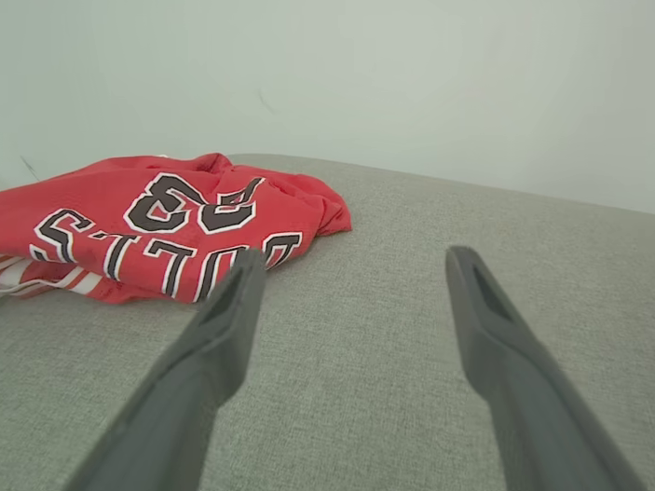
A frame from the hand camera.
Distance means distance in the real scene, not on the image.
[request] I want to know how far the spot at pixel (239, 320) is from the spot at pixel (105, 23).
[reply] 74.1 centimeters
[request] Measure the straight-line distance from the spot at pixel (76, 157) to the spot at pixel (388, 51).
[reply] 56.7 centimeters
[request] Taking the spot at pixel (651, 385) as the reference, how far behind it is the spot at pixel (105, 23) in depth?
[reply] 43.6 centimeters
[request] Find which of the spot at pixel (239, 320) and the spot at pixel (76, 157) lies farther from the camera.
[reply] the spot at pixel (76, 157)
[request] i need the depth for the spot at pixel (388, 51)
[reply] 58.7 centimeters
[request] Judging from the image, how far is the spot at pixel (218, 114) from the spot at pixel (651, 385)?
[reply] 63.4 centimeters
